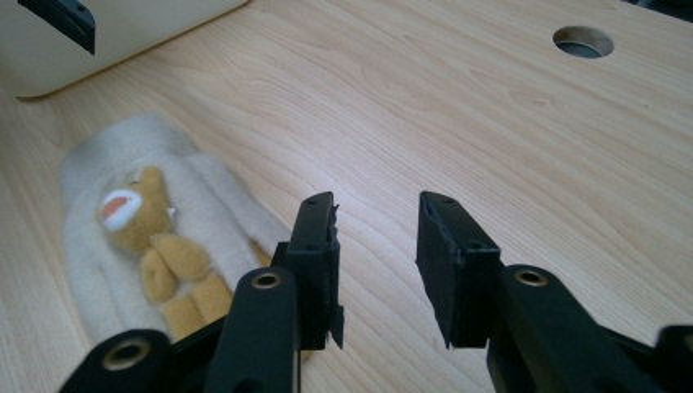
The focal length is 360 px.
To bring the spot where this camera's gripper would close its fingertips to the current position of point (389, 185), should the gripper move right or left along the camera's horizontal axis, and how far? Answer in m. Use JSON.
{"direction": "right", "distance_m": 0.021}

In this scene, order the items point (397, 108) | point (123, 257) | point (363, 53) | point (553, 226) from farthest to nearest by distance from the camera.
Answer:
point (363, 53) > point (397, 108) > point (553, 226) > point (123, 257)

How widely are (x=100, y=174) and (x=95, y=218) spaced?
33mm

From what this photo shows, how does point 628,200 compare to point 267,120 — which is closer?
point 628,200

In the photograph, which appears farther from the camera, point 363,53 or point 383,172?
point 363,53

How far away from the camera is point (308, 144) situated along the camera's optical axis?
267mm

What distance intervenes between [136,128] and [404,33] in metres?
0.248

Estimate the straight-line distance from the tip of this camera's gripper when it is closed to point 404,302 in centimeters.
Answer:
10.1

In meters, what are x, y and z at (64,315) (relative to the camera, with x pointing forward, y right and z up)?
(0.204, -0.162, -0.069)

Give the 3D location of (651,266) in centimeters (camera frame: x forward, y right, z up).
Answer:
(20.1, 17.4, -4.0)

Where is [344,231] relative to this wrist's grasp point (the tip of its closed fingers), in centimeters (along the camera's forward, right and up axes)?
(11.1, -1.0, -1.6)

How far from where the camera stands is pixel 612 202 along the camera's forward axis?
22.5 cm

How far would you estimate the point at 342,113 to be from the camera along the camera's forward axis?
0.930ft

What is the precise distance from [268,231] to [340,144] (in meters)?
0.090

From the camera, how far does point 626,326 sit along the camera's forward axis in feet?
0.603

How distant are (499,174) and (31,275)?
307 millimetres

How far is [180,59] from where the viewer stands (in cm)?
33.7

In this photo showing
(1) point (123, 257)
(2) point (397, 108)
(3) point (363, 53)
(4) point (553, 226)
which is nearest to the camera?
(1) point (123, 257)

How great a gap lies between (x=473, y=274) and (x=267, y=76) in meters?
0.288

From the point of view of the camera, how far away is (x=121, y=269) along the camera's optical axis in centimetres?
18.8

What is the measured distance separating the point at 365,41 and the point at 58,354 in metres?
0.324

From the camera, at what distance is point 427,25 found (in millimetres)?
345

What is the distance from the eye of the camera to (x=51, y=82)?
1.014 feet

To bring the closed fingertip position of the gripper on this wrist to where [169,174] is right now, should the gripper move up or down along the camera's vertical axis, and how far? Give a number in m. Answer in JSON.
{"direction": "up", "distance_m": 0.020}

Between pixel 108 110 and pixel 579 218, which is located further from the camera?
pixel 108 110

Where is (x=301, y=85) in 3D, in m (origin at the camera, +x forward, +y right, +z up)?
(0.305, -0.038, 0.095)

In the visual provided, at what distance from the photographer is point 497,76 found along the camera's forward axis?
0.297m
